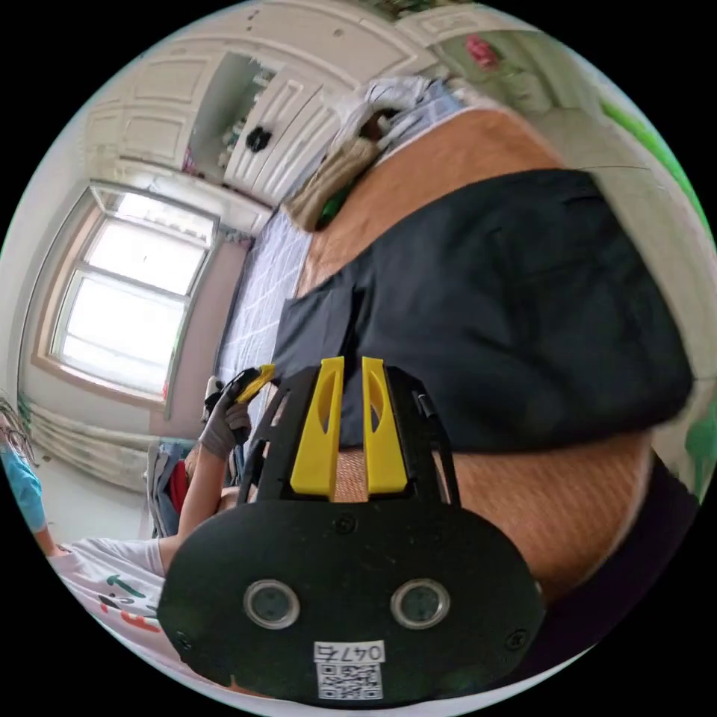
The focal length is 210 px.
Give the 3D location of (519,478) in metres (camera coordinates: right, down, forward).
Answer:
(0.128, 0.092, 0.126)

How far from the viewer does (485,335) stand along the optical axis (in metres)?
0.165

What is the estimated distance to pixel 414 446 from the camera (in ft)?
0.234

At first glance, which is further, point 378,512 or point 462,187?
point 462,187

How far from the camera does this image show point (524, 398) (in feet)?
0.441

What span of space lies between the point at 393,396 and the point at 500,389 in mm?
115

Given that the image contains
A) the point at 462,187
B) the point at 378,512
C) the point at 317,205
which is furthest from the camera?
the point at 317,205

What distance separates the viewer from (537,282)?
13.5 centimetres

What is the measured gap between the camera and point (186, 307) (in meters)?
1.468

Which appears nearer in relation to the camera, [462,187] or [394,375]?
[394,375]

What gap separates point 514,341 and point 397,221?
0.274m

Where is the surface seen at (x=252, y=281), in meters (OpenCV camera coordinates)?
(-0.760, -0.580, 1.283)

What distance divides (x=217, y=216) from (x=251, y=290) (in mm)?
831

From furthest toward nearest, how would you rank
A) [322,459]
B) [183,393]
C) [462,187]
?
[183,393]
[462,187]
[322,459]

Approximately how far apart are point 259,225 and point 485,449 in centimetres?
201.7

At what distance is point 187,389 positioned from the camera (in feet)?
4.635

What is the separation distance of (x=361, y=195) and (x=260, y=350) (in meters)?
0.572

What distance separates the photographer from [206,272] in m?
1.483

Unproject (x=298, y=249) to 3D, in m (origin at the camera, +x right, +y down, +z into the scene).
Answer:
(-0.226, -0.415, 0.672)

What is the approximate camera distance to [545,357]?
0.125 m

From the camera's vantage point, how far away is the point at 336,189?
45.8 centimetres

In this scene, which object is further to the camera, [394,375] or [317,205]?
[317,205]

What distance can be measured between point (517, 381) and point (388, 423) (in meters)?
0.129
